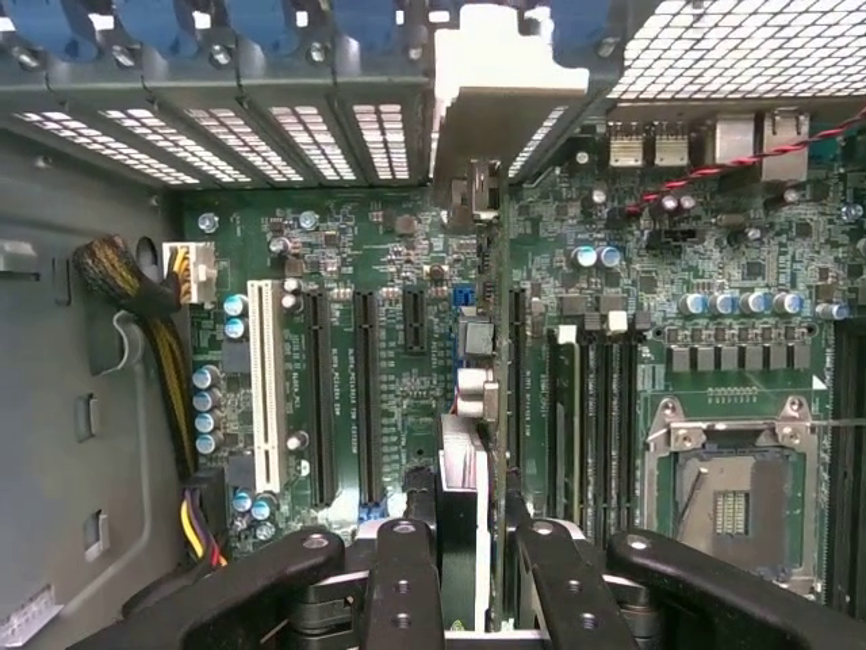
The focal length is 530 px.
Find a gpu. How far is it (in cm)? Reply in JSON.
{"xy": [464, 507], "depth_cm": 12.6}
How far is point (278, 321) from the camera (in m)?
0.22
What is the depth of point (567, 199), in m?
0.22
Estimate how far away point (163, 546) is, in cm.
20.9
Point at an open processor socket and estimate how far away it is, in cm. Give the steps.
Position in the image: (732, 493)
Edge pixels: (643, 497), (817, 495)
Span in pixels = √((817 − 643)² + (497 − 495)²) = 174 px
True span ≈ 7.7 cm
Depth = focal length × true span ÷ span in pixels = 530 × 7.7 ÷ 174 = 23.5 cm
